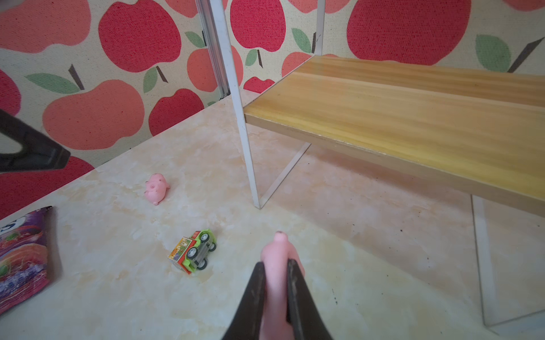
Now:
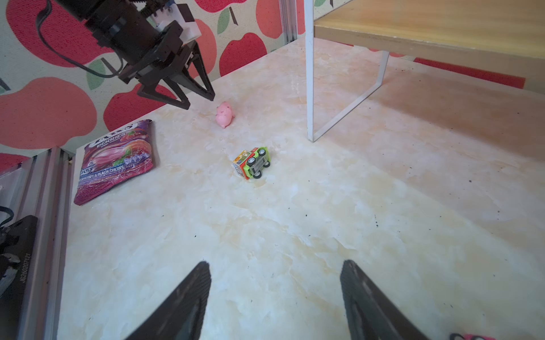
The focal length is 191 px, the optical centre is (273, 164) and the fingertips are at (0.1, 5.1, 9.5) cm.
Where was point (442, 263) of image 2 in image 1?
[399, 331]
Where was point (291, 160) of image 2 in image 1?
[240, 236]
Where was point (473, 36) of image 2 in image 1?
[381, 138]
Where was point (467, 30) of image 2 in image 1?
[375, 131]
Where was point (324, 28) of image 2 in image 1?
[254, 117]
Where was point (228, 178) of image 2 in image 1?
[164, 277]
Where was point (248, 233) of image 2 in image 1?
out of view
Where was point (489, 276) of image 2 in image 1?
[437, 334]
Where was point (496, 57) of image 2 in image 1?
[402, 163]
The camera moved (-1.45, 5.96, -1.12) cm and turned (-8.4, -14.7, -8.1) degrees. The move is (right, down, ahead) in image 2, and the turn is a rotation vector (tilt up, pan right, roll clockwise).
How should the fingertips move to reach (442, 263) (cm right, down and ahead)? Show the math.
Match in image 1: (399, 331)
Lens distortion: small
With the camera's turn undone = (399, 331) rotated by (8.4, 14.7, 8.1) degrees = (433, 334)
Shift in y = 334 − 263 = 71 px
Pixels from centre = 334 − 164 = 170 px
Depth = (focal length × move down − pixels from centre × move ahead) / shift = (191 × 5.96 − 170 × (-1.12)) / 71 = (1138.36 − (-190.4)) / 71 = 1328.76 / 71 = 18.7 cm
Right of the camera ≈ 16.6 cm
Down from the camera ≈ 9.2 cm
From the fingertips = (right, down, depth) − fingertips = (16.6, 9.2, 18.7) − (0.1, 5.1, 9.5) = (16.5, 4.1, 9.2) cm
Between the fingers? no
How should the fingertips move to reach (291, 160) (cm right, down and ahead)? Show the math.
Match in image 1: (240, 236)
Lens distortion: small, but non-square pixels can throw off triangulation
Depth ≈ 30.8 cm
Right of the camera = (x − centre x) × depth / focal length = (291 − 273) × 30.8 / 191 = 2.9 cm
Down from the camera = (y − centre y) × depth / focal length = (160 − 164) × 30.8 / 191 = -0.6 cm
From the fingertips = (right, down, depth) − fingertips = (2.9, -0.6, 30.8) − (0.1, 5.1, 9.5) = (2.8, -5.7, 21.3) cm
Between the fingers? no
